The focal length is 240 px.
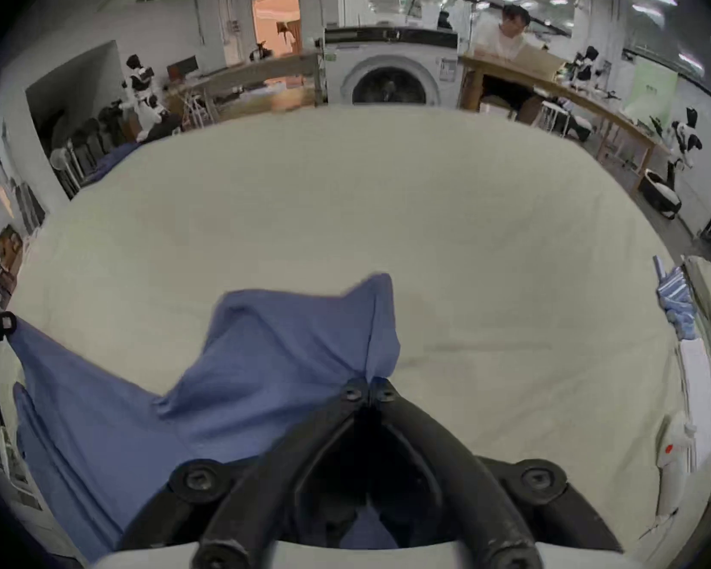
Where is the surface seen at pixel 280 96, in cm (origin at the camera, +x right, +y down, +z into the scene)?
(-55.1, -131.7, 133.3)

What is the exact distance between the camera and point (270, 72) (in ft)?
2.90

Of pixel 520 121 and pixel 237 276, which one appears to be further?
pixel 520 121

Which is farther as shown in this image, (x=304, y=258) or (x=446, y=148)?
(x=446, y=148)

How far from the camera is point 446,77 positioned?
0.76m

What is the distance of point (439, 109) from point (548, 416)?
736 mm

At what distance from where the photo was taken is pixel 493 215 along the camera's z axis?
0.26m

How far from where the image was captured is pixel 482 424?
139mm

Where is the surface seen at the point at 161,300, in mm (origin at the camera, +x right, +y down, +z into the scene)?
(-212, 19, 213)

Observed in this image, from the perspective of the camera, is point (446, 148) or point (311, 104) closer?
point (446, 148)

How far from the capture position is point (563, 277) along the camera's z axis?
20.3 cm

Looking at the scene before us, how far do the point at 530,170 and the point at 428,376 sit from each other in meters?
0.43

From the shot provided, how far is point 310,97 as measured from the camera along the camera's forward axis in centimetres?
120.5

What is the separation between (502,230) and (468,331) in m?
0.14

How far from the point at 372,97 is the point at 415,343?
1.18 metres

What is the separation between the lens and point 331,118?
508mm

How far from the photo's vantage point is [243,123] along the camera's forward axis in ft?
1.87
